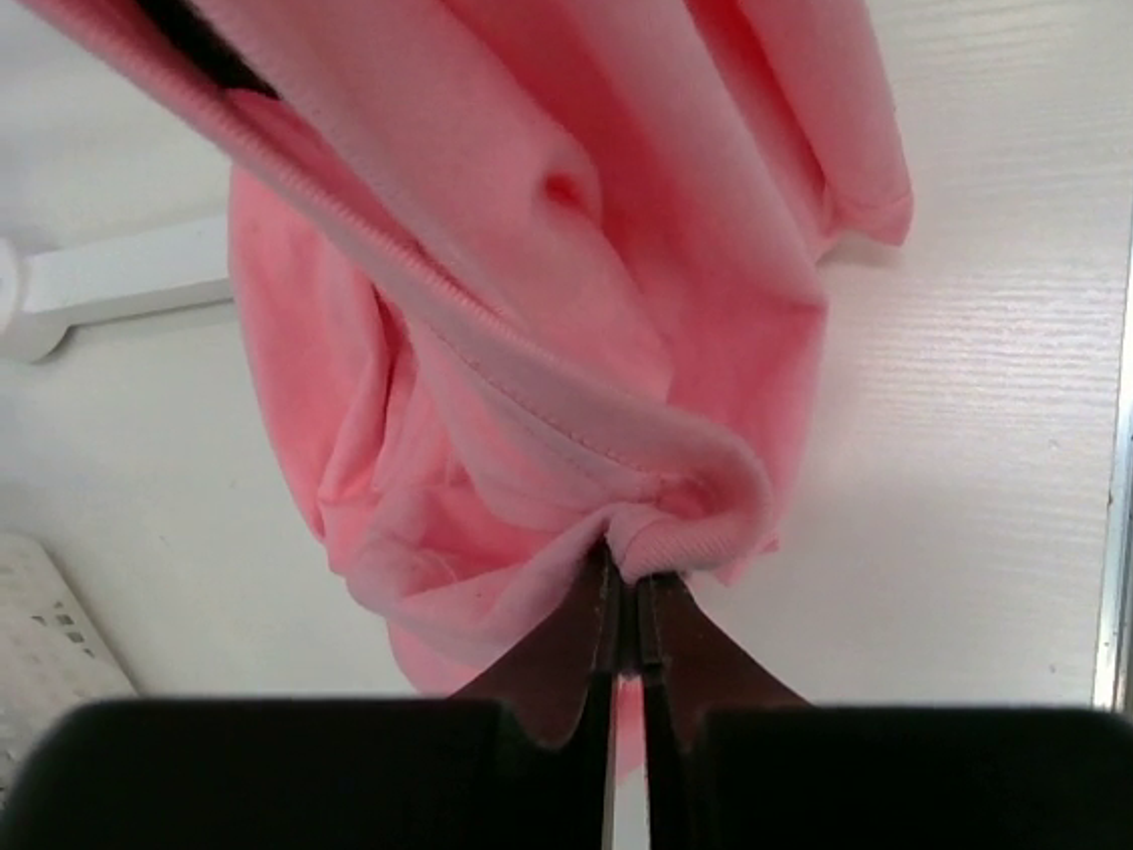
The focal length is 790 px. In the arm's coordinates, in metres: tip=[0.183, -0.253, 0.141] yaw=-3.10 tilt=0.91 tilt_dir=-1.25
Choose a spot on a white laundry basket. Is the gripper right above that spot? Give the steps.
White laundry basket: at (55, 661)
Where the gripper would land: (766, 519)
Offset right in the image ~ -0.303 m
Offset up in the image ~ -0.071 m
Image right, in the arm's axes = (cos(yaw), sin(yaw)) = (cos(-3.10), sin(-3.10)) = (-0.999, -0.042)
Image up, in the arm's axes = (-sin(yaw), cos(yaw)) = (0.042, -0.999)
Move = offset right * image right + offset up * image up = -0.303 * (-0.999, -0.042) + (-0.071) * (0.042, -0.999) = (0.300, 0.084) m
Goal = tip + move = (0.183, -0.253) + (0.300, 0.084) = (0.483, -0.169) m
Distance to move = sqrt(0.300**2 + 0.084**2) = 0.312 m
Lined up (within 0.02 m)? 0.312 >= 0.02, so no
